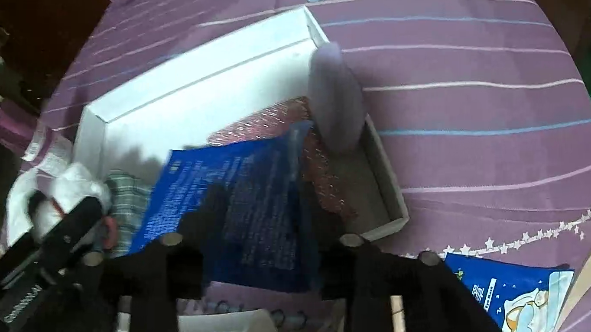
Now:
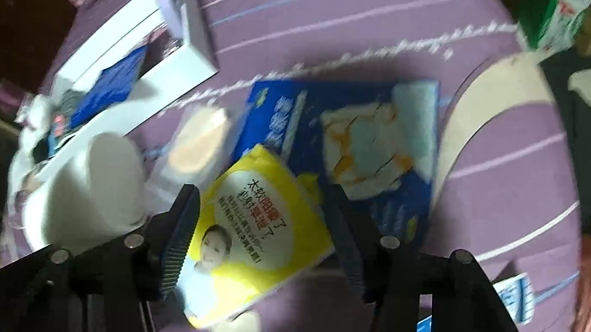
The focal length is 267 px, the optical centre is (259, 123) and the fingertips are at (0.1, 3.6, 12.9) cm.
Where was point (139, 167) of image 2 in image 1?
out of view
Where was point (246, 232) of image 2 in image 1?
out of view
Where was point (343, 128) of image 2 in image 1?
[516, 315]
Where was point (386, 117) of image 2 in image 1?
[541, 301]
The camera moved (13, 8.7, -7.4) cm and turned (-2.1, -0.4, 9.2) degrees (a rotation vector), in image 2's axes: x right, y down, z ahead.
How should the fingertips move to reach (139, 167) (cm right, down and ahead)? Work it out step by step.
Match in image 1: out of view, so can't triangulate
Depth ≈ 20.0 cm
Right of the camera ≈ -9.8 cm
Down from the camera ≈ 3.6 cm
From the fingertips = (right, down, depth) - fingertips = (-9.8, 3.6, 20.0) - (0.1, 3.6, 12.9) = (-9.9, 0.0, 7.1) cm
If I closed now, would that point be between the fingertips? no
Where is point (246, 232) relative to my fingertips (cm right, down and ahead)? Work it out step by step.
Match in image 1: out of view, so can't triangulate
Depth ≈ 11.9 cm
Right of the camera ≈ -0.6 cm
Down from the camera ≈ 5.2 cm
From the fingertips = (right, down, depth) - fingertips = (-0.6, 5.2, 11.9) - (0.1, 3.6, 12.9) = (-0.7, 1.6, -1.0) cm
If I closed now, would that point be between the fingertips? maybe
